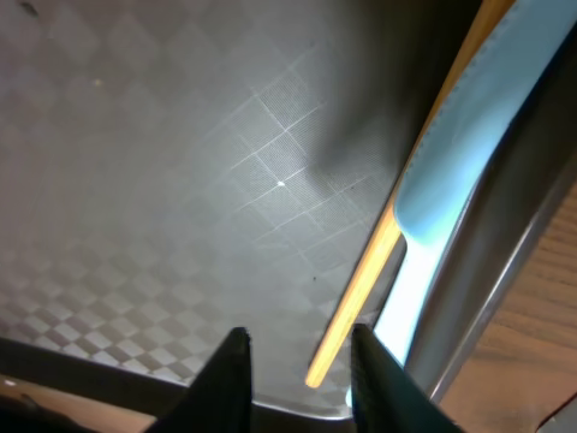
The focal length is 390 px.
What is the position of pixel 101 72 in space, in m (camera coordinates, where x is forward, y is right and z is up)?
(0.115, -0.054, 0.042)

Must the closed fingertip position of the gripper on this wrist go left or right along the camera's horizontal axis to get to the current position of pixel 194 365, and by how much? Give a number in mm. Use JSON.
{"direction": "left", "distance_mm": 24}

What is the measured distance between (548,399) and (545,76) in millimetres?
136

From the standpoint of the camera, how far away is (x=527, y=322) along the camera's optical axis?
0.443ft

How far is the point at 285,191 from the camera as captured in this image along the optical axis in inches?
4.91

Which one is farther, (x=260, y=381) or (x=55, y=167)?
(x=260, y=381)

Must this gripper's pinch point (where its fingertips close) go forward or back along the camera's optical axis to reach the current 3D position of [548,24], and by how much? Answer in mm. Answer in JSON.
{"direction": "back", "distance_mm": 20}

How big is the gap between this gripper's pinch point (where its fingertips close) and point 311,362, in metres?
0.086

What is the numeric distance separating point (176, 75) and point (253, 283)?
3.18 inches

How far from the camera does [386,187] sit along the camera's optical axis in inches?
4.54

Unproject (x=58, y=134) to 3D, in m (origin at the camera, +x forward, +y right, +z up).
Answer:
(0.132, -0.076, 0.027)

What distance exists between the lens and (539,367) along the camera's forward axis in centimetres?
14.6

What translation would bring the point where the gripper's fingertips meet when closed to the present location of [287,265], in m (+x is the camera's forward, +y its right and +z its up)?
(0.049, -0.004, 0.017)

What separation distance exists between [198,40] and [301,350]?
12.9 centimetres

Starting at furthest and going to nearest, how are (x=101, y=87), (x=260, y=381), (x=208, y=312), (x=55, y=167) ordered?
(x=260, y=381)
(x=208, y=312)
(x=55, y=167)
(x=101, y=87)

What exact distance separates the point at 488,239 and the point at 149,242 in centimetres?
12.0

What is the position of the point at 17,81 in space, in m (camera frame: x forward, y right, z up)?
(0.123, -0.084, 0.042)

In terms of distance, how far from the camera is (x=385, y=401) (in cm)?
6.2

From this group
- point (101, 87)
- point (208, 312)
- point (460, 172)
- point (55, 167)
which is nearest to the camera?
point (460, 172)

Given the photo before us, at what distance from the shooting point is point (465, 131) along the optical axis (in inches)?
3.46

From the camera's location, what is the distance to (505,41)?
2.97 inches

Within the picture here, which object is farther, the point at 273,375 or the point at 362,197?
the point at 273,375

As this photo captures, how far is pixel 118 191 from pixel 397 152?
0.319ft

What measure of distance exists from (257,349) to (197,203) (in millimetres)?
79

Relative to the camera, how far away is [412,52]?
93 millimetres

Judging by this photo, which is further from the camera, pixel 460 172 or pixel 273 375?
pixel 273 375

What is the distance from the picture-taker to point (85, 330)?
0.203 m
